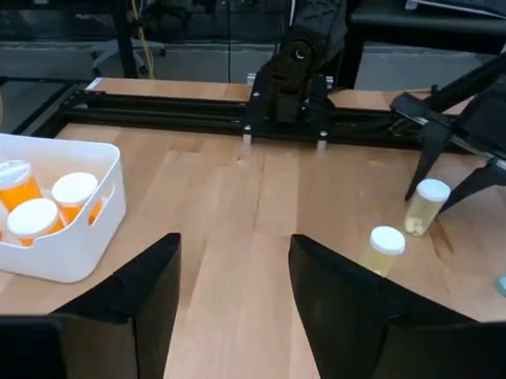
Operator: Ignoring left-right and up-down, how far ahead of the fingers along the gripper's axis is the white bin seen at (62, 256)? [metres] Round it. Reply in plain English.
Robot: For the fingertips to be even with the white bin seen at (62, 256), the arm must advance 0.17 m.
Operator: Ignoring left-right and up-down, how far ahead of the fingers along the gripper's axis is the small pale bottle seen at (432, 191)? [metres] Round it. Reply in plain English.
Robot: For the fingertips to be even with the small pale bottle seen at (432, 191), the arm must advance 0.21 m.
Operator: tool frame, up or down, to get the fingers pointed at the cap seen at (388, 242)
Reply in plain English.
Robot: For pointing at the cap seen at (388, 242), the required vertical shift in the end effector's frame is down.
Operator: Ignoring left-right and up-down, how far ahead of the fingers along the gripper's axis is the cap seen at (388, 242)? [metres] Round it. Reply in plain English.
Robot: For the fingertips to be even with the cap seen at (388, 242), the arm must advance 0.16 m.
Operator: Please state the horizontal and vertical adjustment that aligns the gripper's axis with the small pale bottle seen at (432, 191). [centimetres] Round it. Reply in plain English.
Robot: In the gripper's frame, pointing the fingers straight at the small pale bottle seen at (432, 191) calls for a shift of 21 cm to the right and 5 cm down.
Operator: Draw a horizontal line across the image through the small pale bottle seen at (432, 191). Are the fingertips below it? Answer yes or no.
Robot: Yes.
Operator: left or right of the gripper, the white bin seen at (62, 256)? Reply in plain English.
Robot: Relative to the end effector, the white bin seen at (62, 256) falls on the left.
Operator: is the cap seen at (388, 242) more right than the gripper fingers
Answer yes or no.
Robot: Yes.
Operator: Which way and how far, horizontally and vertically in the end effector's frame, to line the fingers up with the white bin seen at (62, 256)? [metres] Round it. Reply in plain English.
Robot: To center the white bin seen at (62, 256) on the tool axis, the gripper moves 0.14 m to the left and 0.10 m down.
